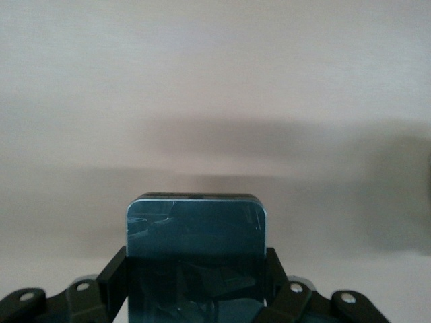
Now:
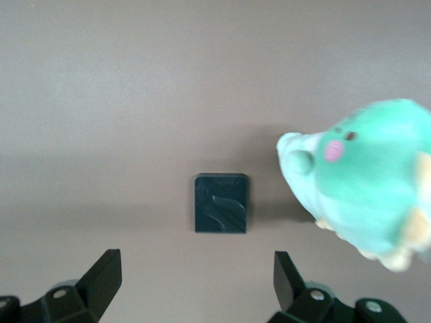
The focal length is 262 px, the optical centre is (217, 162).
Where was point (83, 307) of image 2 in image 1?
on the gripper
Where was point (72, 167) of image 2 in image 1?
[120, 157]
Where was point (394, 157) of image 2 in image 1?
out of view
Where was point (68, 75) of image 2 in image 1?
out of view
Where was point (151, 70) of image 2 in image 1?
[283, 9]
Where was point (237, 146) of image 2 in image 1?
[380, 148]
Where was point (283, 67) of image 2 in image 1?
out of view
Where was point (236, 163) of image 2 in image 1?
[372, 173]
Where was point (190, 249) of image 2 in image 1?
hidden
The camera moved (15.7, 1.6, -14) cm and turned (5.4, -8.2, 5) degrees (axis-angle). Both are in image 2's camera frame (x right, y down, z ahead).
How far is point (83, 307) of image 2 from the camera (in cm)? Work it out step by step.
Match in image 1: it moves with the camera, so can't triangulate
Depth by eye ≈ 10.3 cm
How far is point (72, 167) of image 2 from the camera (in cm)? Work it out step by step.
Match in image 1: (120, 157)
Lens distortion: small
Without the rotation = (120, 157) rotated by (-5.4, 8.2, -5) degrees = (161, 188)
Parallax in x = 161 − 72 = 89 px
Pixels from centre = 161 − 217 = -56 px
Depth = (focal length × move right − pixels from centre × move ahead) / parallax = (262 × 15.7 − (-56) × (-14)) / 89 = (4113.4 − 784) / 89 = 3329.4 / 89 = 37.4 cm
